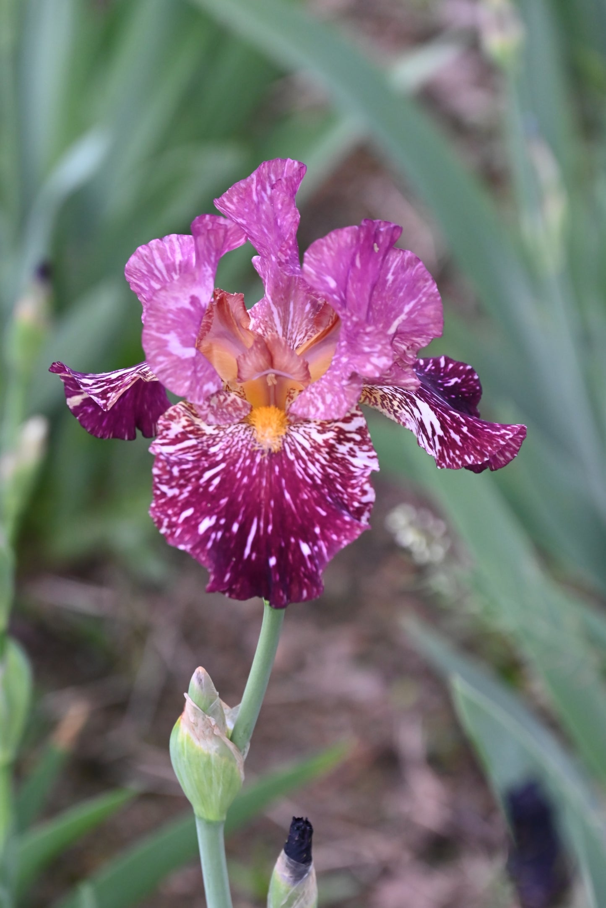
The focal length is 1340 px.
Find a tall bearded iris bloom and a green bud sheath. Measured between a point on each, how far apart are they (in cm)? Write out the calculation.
Tall bearded iris bloom: pixel (280, 388), depth ≈ 40.1 cm
Green bud sheath: pixel (205, 763), depth ≈ 38.0 cm
Difference across the image ≈ 10.9 cm
Depth difference = 40.1 - 38.0 = 2.1 cm
Distance = √(difference across the image² + depth difference²) = √(10.9² + 2.1²) = 11.1 cm
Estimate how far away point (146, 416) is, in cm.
41.8
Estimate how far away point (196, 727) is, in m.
0.381
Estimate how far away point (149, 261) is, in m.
0.384
